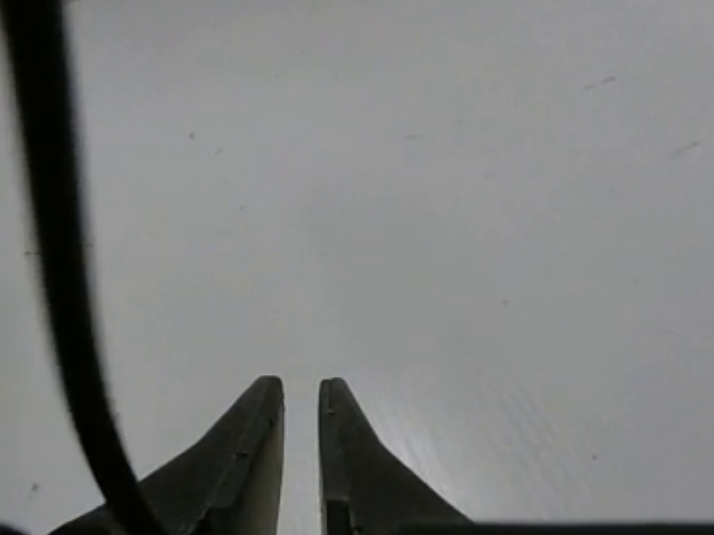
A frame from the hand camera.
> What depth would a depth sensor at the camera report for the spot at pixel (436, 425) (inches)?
11.8 inches
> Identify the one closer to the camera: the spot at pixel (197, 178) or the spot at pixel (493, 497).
The spot at pixel (493, 497)
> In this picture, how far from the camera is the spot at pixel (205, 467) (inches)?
3.7 inches
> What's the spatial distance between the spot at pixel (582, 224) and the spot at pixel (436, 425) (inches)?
4.7 inches
